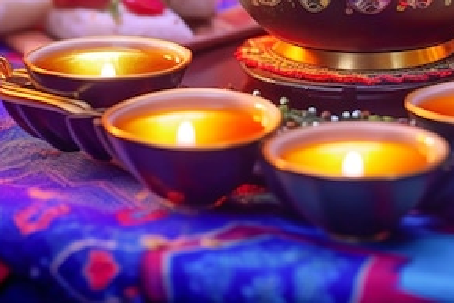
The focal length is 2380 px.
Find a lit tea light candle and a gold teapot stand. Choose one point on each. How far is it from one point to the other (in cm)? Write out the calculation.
Lit tea light candle: at (354, 173), depth ≈ 117.7 cm
Gold teapot stand: at (355, 74), depth ≈ 133.4 cm
Gap in the image plane ≈ 4.3 cm
Depth gap = 133.4 − 117.7 = 15.7 cm
Straight-line distance = √(gap in the image plane² + depth gap²) = √(4.3² + 15.7²) = 16.3 cm
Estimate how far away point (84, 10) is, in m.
1.563
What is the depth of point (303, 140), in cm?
119.6
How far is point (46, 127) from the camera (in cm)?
129.2
